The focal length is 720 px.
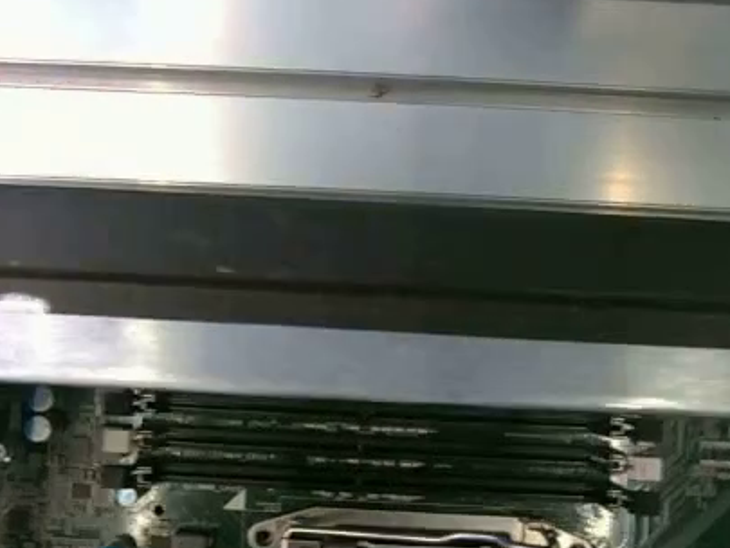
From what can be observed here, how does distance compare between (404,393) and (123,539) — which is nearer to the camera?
(404,393)

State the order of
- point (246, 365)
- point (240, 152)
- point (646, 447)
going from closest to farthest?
point (246, 365), point (646, 447), point (240, 152)

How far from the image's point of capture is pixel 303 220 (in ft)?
0.220

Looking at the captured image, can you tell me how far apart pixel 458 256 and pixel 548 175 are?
19.0cm

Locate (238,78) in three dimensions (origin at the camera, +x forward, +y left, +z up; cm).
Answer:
(24.5, 4.3, 6.6)

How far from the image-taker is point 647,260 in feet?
0.224

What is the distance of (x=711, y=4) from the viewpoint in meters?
0.252

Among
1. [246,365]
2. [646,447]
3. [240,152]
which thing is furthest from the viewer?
[240,152]

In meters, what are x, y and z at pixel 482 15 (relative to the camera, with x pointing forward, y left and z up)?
(0.250, -0.039, 0.087)

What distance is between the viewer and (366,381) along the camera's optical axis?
66mm

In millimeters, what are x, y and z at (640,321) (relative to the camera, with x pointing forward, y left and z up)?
(68, -26, -5)

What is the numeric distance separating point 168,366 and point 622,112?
22.0 centimetres

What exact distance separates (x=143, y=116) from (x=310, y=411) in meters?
0.116

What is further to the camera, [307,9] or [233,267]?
[307,9]

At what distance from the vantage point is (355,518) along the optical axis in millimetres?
208

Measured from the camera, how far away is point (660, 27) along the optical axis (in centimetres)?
25.1

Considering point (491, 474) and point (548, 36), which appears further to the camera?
point (548, 36)

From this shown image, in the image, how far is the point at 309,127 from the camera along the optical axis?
0.805 ft

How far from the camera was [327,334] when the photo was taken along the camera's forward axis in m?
0.067

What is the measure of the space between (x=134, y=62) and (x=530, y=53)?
0.134m

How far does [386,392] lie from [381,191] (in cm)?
18.3

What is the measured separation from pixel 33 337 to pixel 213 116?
0.189 m

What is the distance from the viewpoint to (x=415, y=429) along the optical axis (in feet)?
0.695
